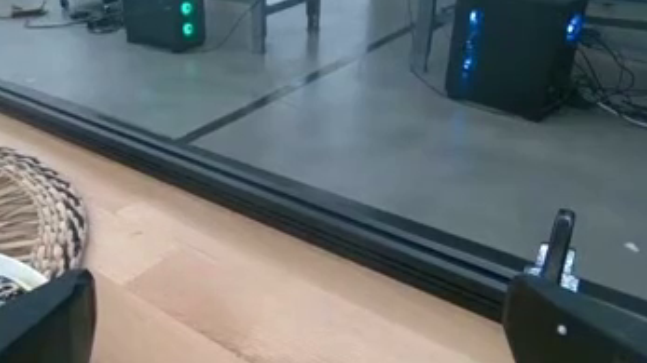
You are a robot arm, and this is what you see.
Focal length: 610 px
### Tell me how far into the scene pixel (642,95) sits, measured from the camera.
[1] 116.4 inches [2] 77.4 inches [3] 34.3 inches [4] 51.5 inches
[1]

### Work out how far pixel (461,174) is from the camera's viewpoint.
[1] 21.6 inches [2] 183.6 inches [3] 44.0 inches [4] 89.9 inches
[4]

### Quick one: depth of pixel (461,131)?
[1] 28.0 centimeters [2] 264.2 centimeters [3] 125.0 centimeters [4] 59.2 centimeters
[2]

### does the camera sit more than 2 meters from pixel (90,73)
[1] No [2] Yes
[2]

